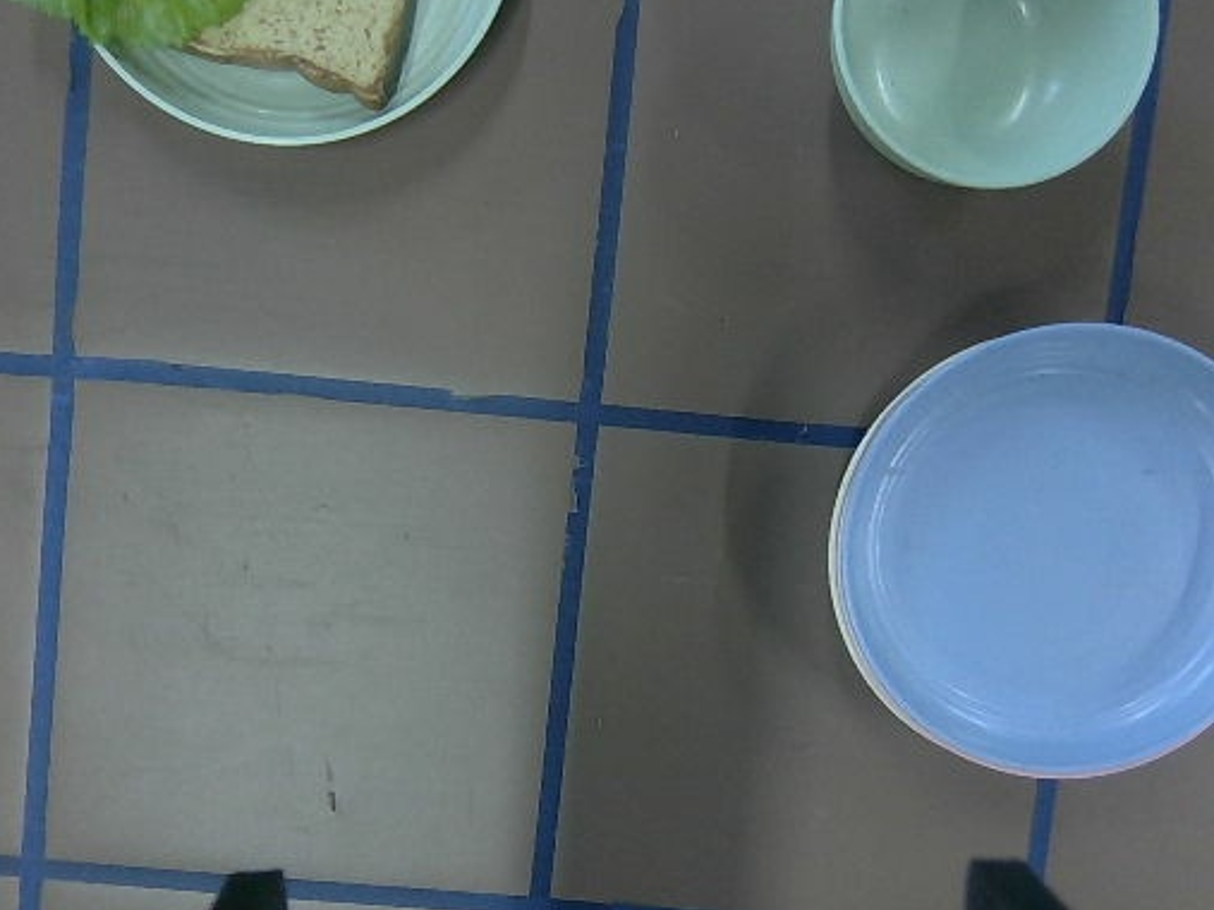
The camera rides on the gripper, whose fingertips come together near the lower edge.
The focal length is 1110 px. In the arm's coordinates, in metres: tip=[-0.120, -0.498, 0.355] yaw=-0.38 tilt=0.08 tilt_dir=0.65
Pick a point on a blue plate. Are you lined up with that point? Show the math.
Blue plate: pixel (1061, 530)
Going straight down, the gripper lands at: (534, 582)
Gap right in the image ≈ 0.247 m
Gap up in the image ≈ 0.020 m
Image right, in the arm's axes = (cos(yaw), sin(yaw)) = (cos(-0.38), sin(-0.38)) = (0.929, -0.371)
Image up, in the arm's axes = (-sin(yaw), cos(yaw)) = (0.371, 0.929)
Move = gap right * image right + gap up * image up = 0.247 * (0.929, -0.371) + 0.020 * (0.371, 0.929) = (0.237, -0.073) m
New position = tip + move = (-0.120, -0.498) + (0.237, -0.073) = (0.117, -0.571) m
Length of the move = sqrt(0.237^2 + (-0.073)^2) = 0.248 m
Lined up (within 0.02 m)? 0.248 >= 0.02, so no
